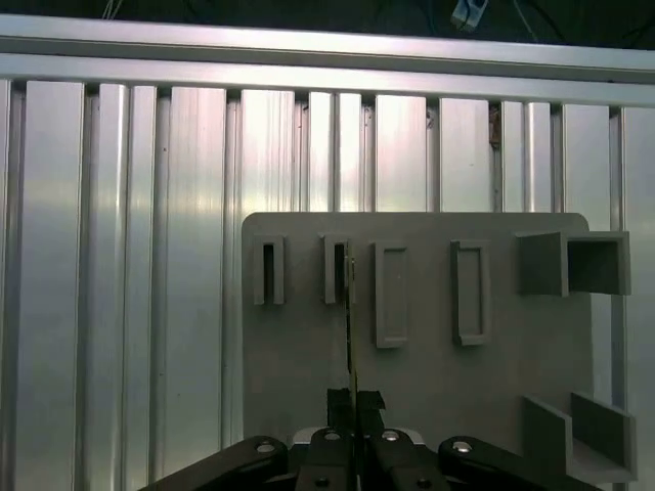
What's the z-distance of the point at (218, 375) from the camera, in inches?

Somewhere near 9.1 inches.

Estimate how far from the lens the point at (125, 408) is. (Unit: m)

0.226 metres from the camera.

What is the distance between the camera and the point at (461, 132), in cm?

It's about 24.7 centimetres away.

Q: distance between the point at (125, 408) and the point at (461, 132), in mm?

Estimated: 254 millimetres.

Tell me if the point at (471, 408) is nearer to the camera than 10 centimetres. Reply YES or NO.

NO

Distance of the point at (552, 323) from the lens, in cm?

It's about 24.0 centimetres away.

